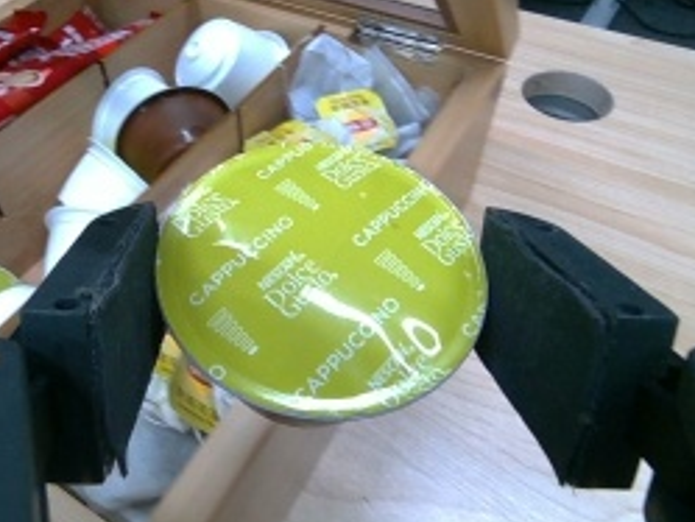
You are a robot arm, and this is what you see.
- can see the green-topped capsule: yep
- sensor-to-spot at <330, 23> distance (millimetres): 263
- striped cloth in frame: nope
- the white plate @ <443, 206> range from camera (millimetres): not found
- the spot at <12, 244> z-depth (millimetres): 229
